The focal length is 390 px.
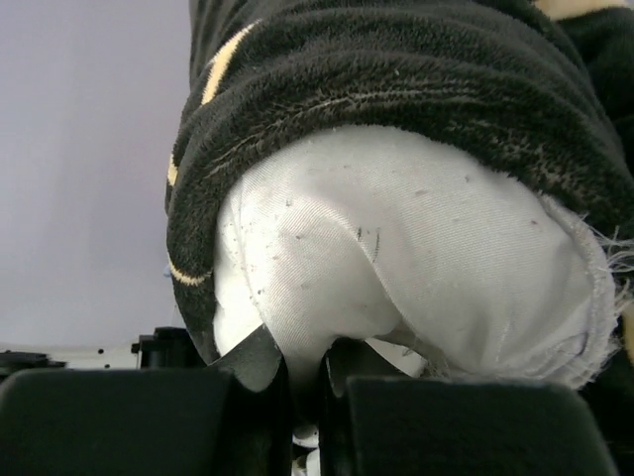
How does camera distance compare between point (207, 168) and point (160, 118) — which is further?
point (160, 118)

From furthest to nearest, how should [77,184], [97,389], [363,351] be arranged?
[77,184] > [363,351] > [97,389]

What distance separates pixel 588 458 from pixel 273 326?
6.8 cm

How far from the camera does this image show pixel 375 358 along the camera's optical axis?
8.2 centimetres

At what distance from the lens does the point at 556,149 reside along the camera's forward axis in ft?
0.30

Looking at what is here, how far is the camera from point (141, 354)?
538 mm

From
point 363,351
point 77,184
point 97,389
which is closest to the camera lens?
point 97,389

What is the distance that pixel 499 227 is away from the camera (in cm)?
9.3

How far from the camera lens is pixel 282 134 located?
9.3 centimetres

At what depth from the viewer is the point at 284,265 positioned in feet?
0.29

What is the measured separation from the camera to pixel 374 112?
0.294 ft

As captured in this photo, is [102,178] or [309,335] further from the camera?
[102,178]

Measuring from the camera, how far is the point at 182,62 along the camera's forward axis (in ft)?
2.48

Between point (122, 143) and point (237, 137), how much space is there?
75.2 cm

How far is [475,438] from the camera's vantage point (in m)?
0.03

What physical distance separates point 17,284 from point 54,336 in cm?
12.4

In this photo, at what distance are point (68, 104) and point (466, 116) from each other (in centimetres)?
79.2

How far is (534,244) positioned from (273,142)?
0.07 m

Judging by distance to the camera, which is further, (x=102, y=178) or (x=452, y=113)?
(x=102, y=178)

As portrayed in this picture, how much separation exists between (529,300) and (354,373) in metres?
0.06

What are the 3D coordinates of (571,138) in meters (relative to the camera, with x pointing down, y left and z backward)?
(-0.025, -0.061, -0.092)

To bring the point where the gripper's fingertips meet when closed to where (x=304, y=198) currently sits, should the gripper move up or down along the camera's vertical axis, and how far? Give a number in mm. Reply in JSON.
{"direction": "up", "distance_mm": 30}

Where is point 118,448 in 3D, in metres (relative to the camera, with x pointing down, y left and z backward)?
(0.016, 0.015, -0.028)

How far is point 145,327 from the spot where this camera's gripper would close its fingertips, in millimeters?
800

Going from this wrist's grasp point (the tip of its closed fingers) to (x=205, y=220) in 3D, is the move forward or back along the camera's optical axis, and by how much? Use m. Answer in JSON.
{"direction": "back", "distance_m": 0.043}

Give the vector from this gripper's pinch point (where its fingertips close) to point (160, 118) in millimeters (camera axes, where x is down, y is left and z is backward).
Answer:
(-263, 314, -611)

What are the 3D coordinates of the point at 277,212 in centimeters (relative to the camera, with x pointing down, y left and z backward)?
(-0.7, 1.0, -9.1)
